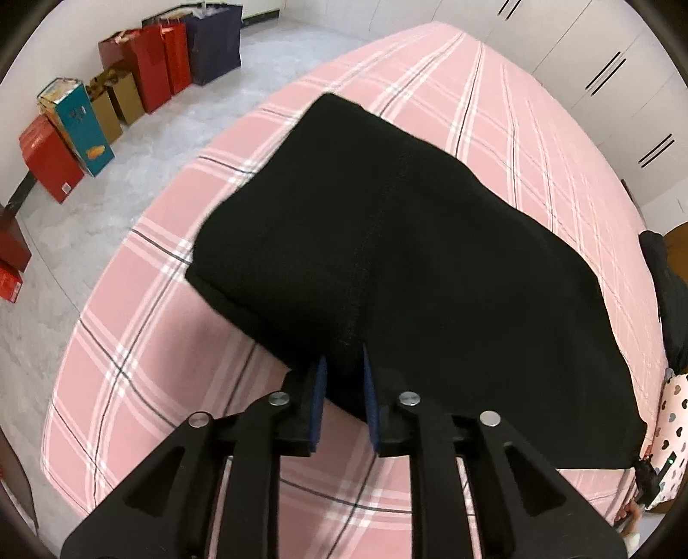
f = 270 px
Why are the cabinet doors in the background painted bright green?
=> They're white, not green.
Figure out whether the spot at [260, 406] or the spot at [316, 247] is nearer the camera.
=> The spot at [260, 406].
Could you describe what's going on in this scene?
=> A two-fingered gripper is reaching toward a piece of black clothing or cloth lying on a pink surface with a checked pattern. Boxes and bags in several colours stand along the wall on the left, and pale cabinets line the back of the room. Another dark item and some patterned fabric are partly visible at the right edge.
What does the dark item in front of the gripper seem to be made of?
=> It seems to be made of soft black fabric.
please estimate depth for the pink plaid bed at [150, 366]
No need to be exact.
=> 116 mm.
